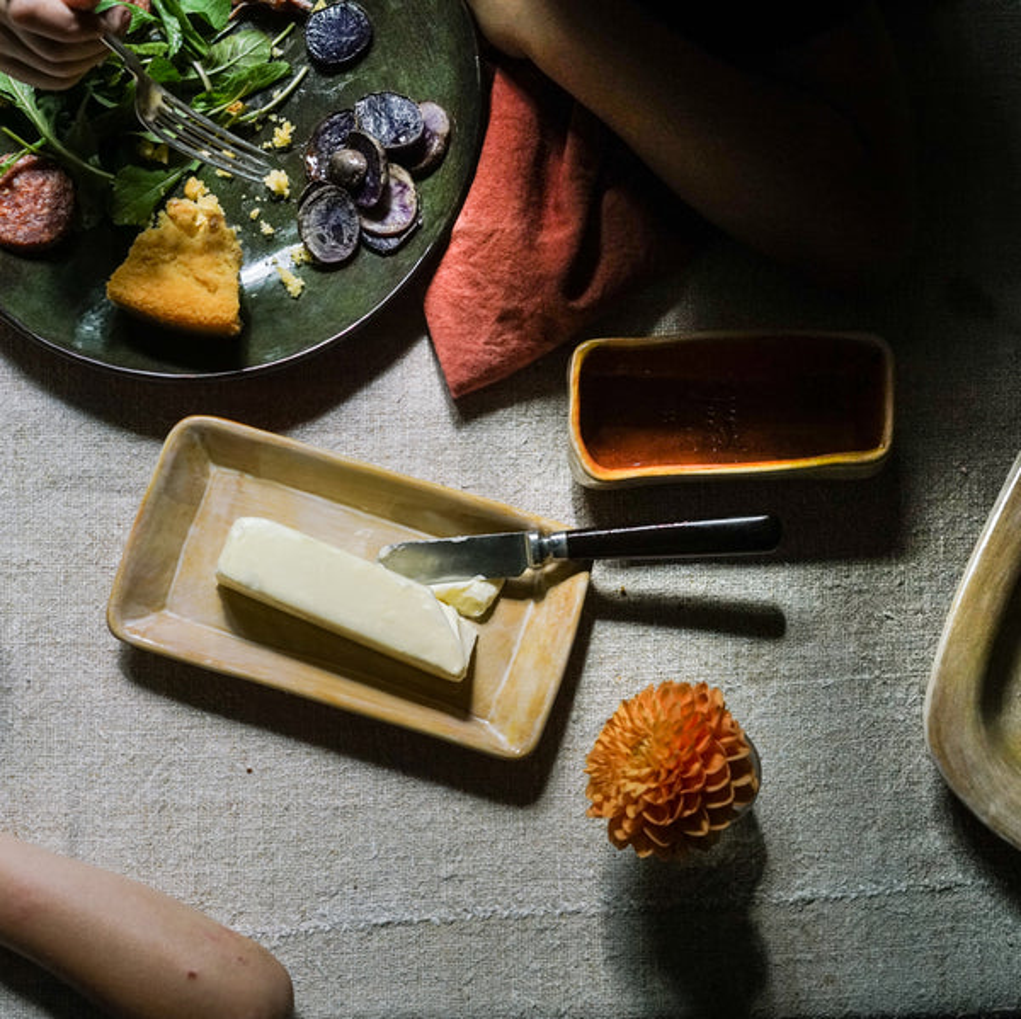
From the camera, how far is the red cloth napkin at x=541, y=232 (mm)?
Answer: I'd estimate 739 millimetres.
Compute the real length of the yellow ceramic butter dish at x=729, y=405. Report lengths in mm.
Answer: 143 millimetres or so.
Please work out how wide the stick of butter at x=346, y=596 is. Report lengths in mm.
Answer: Somewhere near 33 millimetres.
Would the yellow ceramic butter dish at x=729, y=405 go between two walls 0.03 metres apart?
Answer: no
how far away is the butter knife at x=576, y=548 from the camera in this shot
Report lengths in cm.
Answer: Looks like 70.2 centimetres.
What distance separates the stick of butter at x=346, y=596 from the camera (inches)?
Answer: 27.6 inches, roughly.
